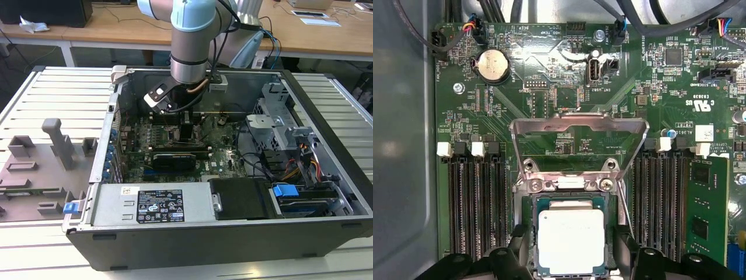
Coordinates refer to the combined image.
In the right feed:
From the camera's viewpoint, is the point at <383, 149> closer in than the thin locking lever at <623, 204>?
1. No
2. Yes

2.

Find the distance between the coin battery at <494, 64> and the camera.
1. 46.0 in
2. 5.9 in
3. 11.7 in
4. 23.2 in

2.

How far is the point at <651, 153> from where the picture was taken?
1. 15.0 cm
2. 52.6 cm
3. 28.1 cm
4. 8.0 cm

1.

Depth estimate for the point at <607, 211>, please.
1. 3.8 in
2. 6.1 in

2.

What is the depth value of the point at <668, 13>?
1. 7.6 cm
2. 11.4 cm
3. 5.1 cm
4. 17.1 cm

4.

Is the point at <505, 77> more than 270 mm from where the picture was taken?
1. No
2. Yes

1.

